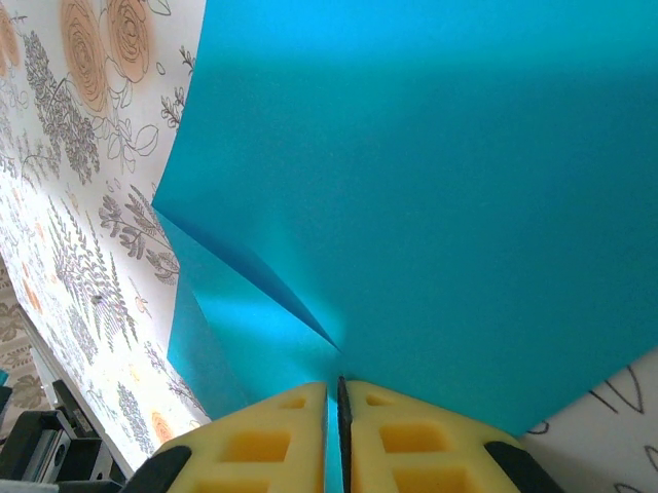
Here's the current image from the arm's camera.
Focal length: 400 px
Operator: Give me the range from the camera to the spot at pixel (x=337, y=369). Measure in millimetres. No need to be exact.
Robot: It's 91 mm away.
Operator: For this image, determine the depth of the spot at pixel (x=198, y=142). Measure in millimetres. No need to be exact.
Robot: Maybe 104 mm.
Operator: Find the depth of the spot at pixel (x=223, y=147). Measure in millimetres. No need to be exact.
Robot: Its depth is about 97 mm.
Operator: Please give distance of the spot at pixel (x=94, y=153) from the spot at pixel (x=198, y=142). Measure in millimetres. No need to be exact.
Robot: approx 92 mm
